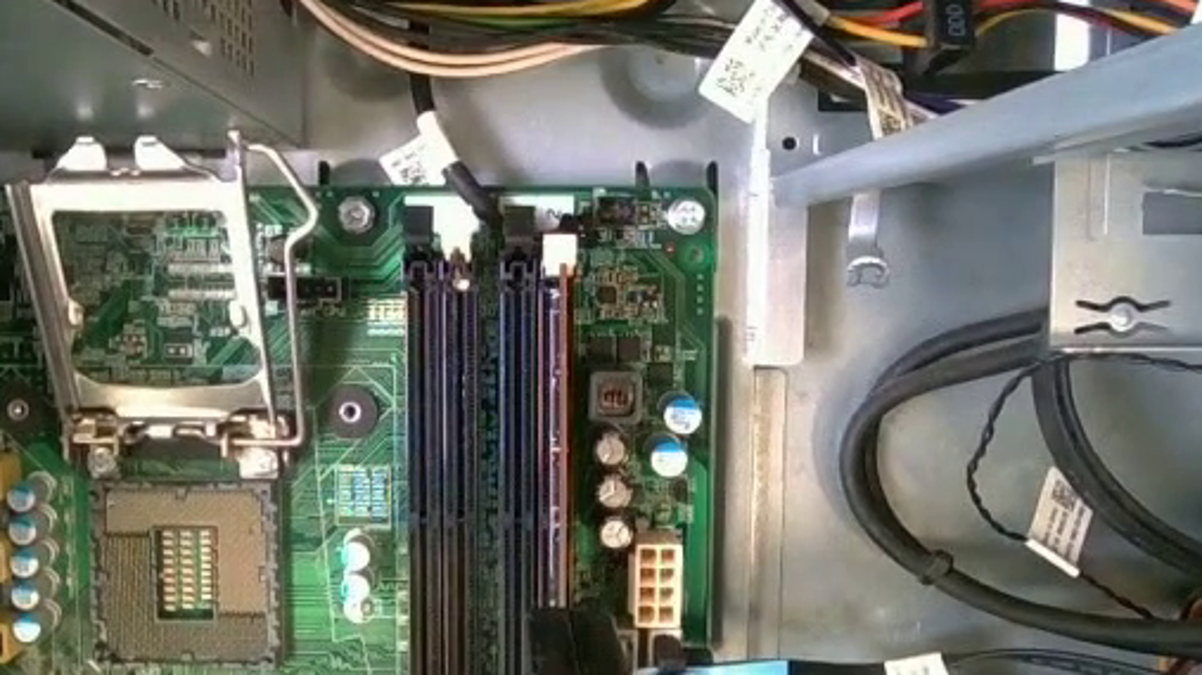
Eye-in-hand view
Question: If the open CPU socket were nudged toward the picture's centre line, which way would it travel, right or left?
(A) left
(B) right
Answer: (B) right

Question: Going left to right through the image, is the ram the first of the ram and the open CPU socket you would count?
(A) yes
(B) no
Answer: (B) no

